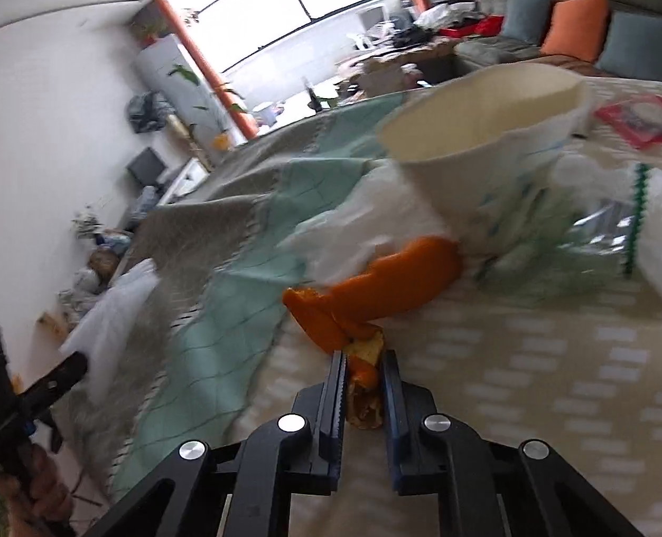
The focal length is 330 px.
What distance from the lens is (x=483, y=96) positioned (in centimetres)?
9.4

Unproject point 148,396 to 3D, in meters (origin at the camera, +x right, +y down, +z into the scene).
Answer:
(-0.123, 0.083, 0.178)

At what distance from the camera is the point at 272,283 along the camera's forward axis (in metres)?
0.187

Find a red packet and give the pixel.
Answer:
[641,118]

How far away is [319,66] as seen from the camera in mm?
3951

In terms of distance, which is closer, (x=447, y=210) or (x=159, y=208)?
(x=447, y=210)

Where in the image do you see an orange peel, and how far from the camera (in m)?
[388, 278], 0.124 m

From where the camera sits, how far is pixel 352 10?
3403 millimetres

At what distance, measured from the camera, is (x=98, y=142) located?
78.49 inches

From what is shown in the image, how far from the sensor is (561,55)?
0.978 m

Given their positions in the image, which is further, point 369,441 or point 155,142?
point 155,142

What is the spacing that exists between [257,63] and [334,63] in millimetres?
1107

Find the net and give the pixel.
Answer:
[113,305]

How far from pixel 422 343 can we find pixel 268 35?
5.043 m

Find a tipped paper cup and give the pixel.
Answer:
[493, 137]

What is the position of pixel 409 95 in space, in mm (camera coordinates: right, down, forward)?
(72, -168, 275)

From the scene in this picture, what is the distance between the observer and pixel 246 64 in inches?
154.16

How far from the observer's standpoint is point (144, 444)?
0.157m

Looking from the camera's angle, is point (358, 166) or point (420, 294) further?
point (358, 166)

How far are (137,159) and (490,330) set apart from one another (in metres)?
2.936
